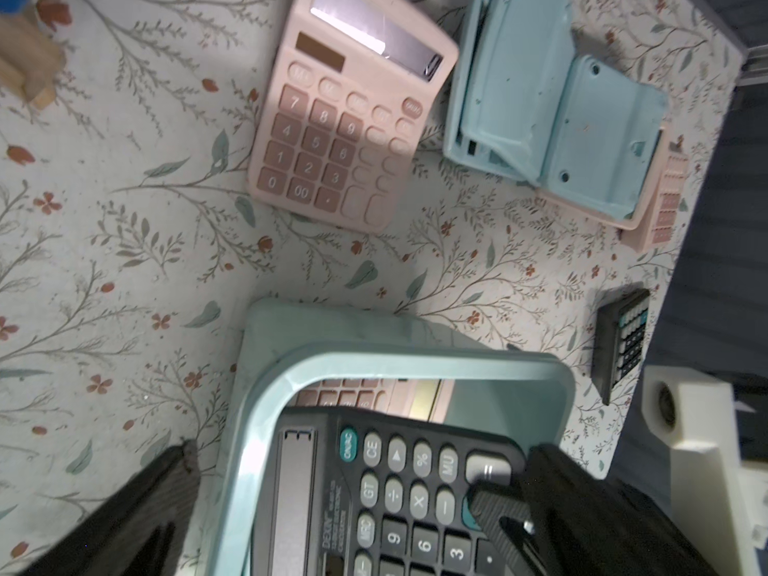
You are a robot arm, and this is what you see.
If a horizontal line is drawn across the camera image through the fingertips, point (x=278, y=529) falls below it.
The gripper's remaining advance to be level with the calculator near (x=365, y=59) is 209 mm.
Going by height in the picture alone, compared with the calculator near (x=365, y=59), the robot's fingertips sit lower.
